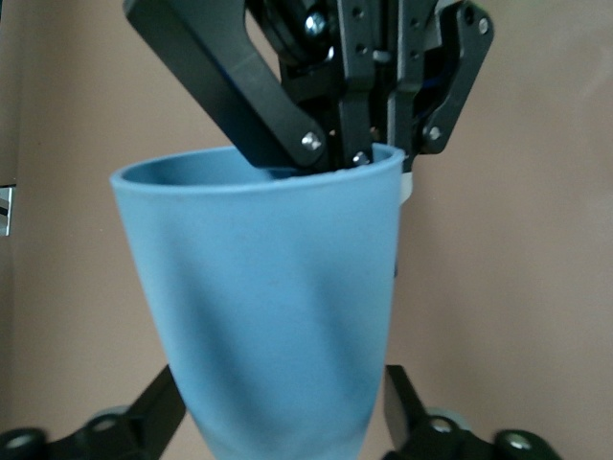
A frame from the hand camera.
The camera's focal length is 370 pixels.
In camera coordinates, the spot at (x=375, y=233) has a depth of 3.9 in.
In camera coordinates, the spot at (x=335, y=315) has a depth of 4.0 in.
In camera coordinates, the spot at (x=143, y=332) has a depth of 19.7 in.
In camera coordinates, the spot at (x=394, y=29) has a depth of 4.6 in.
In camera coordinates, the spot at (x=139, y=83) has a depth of 23.6 in.
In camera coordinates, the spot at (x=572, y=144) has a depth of 22.6 in.
